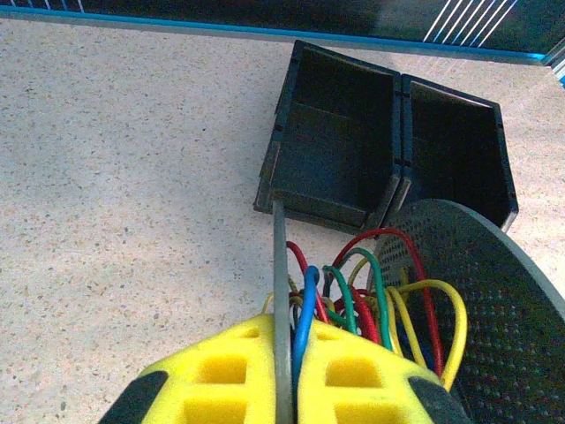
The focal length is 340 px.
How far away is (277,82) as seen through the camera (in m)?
0.43

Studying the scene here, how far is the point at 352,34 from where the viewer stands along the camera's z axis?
1.719ft

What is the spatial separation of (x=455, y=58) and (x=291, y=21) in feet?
0.90

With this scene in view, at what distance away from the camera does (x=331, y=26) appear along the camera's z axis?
507 millimetres

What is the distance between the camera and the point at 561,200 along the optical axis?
45.3cm

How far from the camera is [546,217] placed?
0.43 metres

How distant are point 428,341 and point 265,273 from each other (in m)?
0.20

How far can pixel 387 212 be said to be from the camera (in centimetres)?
31.9

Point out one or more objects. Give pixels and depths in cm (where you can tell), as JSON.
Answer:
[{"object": "black box", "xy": [353, 150], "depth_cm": 40.5}, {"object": "cables", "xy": [380, 291]}, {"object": "grey spool", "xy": [486, 309], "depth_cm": 10.9}, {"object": "blue cable", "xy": [305, 305]}]

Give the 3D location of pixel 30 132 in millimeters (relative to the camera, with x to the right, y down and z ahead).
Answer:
(-247, -78, 333)

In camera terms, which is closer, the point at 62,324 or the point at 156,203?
the point at 62,324

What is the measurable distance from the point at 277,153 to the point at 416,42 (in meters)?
0.40

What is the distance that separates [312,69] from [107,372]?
34.2 cm

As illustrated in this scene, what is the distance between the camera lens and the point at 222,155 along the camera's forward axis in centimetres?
36.9

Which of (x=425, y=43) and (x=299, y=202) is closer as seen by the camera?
(x=299, y=202)

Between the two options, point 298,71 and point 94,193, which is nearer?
point 94,193

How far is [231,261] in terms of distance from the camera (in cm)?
32.1

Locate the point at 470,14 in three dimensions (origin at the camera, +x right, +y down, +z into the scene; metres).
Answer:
(0.290, -0.304, 0.524)
